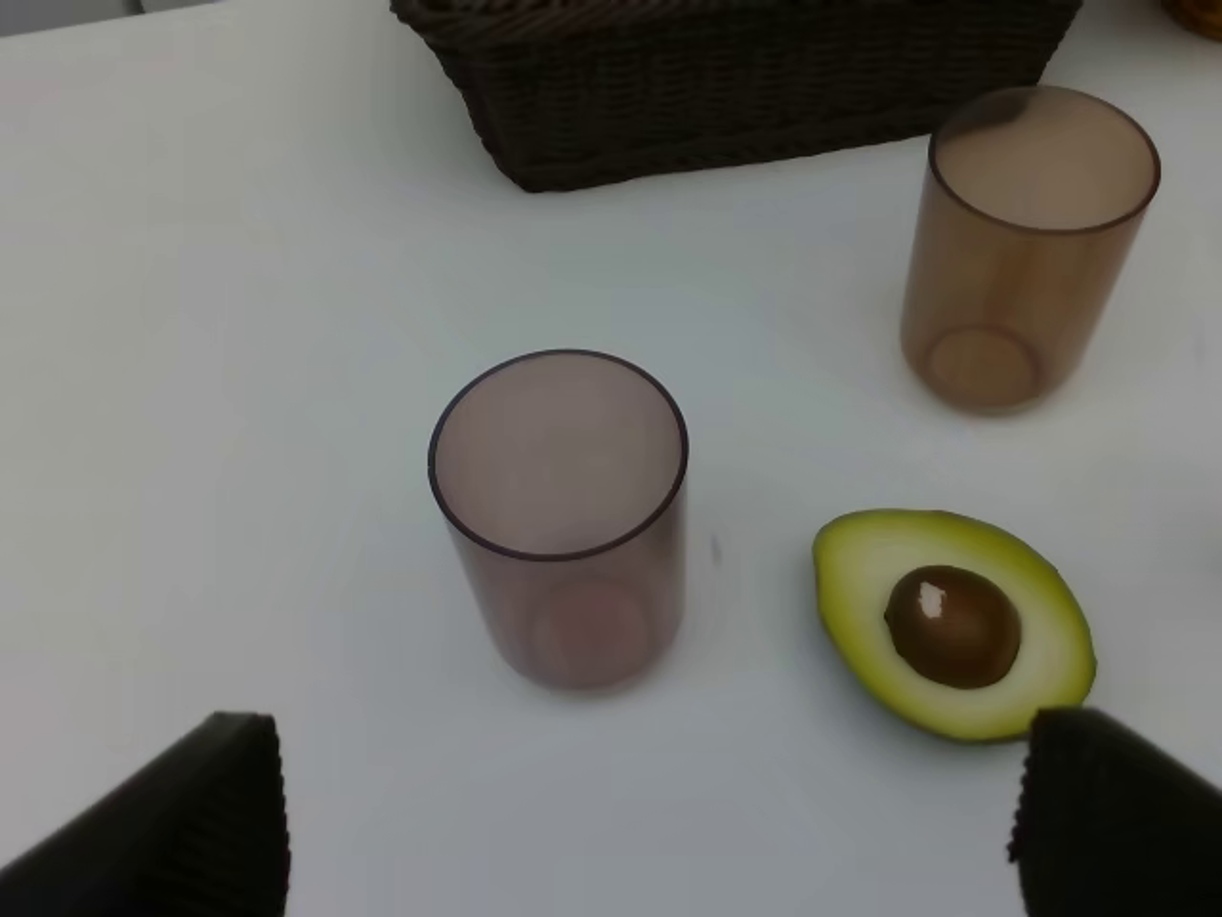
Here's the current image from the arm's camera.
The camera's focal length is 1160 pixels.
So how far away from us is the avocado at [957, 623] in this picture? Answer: I'd estimate 0.340 m.
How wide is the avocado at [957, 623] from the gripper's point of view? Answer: It measures about 0.076 m.
